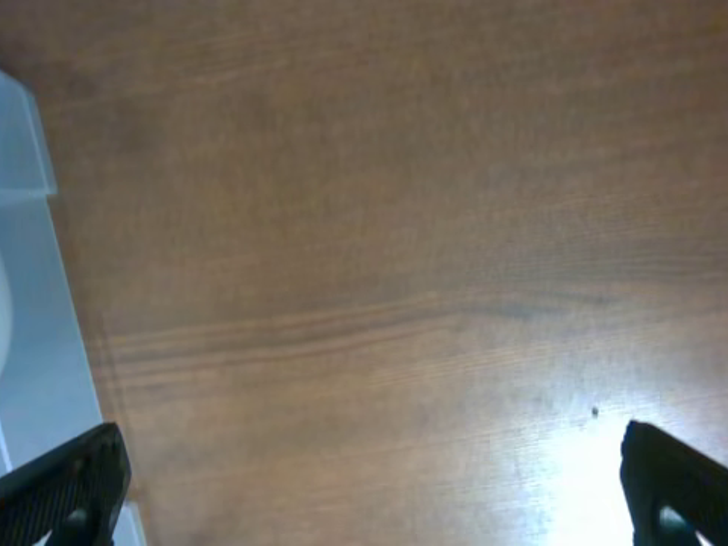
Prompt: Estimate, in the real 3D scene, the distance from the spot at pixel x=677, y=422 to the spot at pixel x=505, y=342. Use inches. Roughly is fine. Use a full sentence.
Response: The actual distance between the spot at pixel x=677, y=422 and the spot at pixel x=505, y=342 is close to 5 inches.

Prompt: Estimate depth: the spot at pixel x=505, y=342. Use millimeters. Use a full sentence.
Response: From the lens, the spot at pixel x=505, y=342 is about 313 millimeters away.

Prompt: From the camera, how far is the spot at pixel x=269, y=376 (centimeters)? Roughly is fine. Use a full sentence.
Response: Relative to the camera, the spot at pixel x=269, y=376 sits at a depth of 31 centimeters.

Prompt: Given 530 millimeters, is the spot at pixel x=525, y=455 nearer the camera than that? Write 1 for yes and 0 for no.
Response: 1

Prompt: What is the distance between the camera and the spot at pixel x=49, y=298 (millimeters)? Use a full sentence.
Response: Along the camera's viewing axis, the spot at pixel x=49, y=298 is 306 millimeters out.

